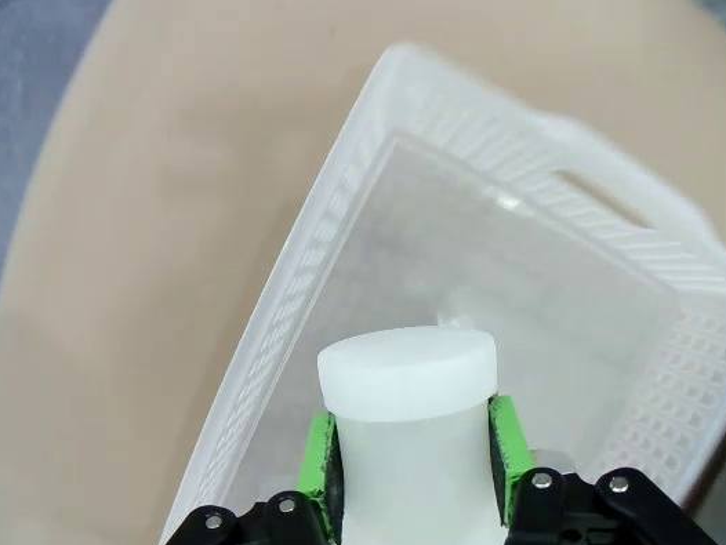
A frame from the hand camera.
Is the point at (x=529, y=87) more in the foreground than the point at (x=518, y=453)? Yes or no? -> No.
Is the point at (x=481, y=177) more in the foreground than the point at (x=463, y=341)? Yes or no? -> No.
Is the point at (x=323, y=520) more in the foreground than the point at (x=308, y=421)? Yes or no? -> Yes.
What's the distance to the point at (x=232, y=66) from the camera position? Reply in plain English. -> Roughly 23.2 centimetres.
